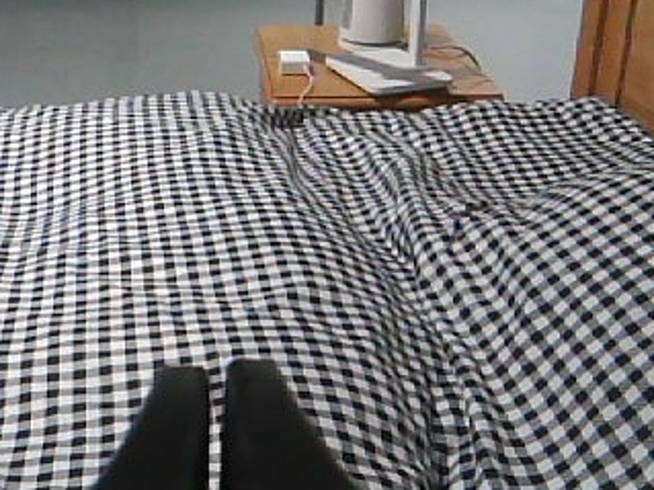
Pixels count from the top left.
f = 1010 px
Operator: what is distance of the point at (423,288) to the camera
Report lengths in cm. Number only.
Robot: 100.5
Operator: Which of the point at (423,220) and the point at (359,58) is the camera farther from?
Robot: point at (359,58)
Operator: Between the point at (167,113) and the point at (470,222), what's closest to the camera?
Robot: point at (470,222)
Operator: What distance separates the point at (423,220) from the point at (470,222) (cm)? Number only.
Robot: 5.6
